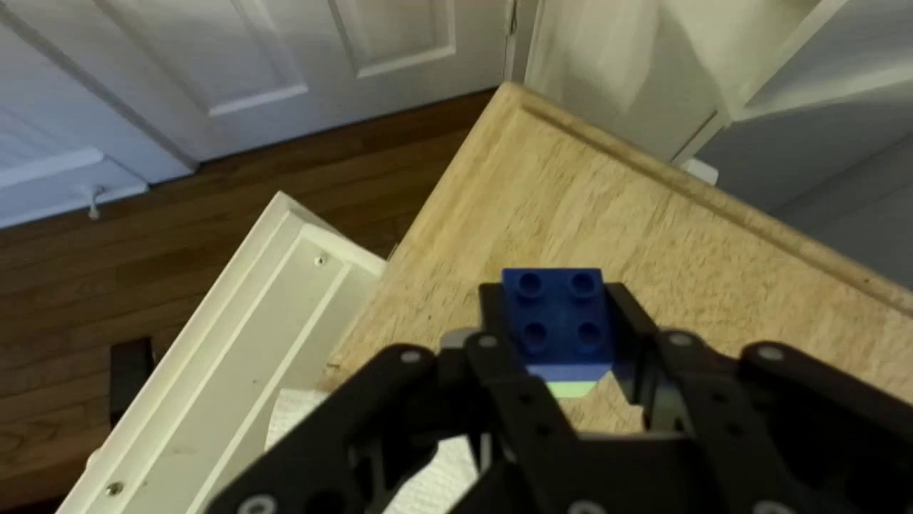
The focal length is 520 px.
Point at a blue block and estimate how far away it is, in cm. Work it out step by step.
Position in the image: (559, 325)
Opposite edges: (554, 269), (560, 381)
Span in the image = sqrt((560 - 554)**2 + (381 - 269)**2) = 112 px
Real span ~ 3.4 cm
Distance from the camera = focal length * real span / span in the image = 520 * 3.4 / 112 = 15.8 cm
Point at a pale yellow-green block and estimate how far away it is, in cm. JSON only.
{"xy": [572, 387], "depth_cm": 16.4}
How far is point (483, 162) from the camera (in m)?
0.281
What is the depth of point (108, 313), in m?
1.050
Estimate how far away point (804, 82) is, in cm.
35.3
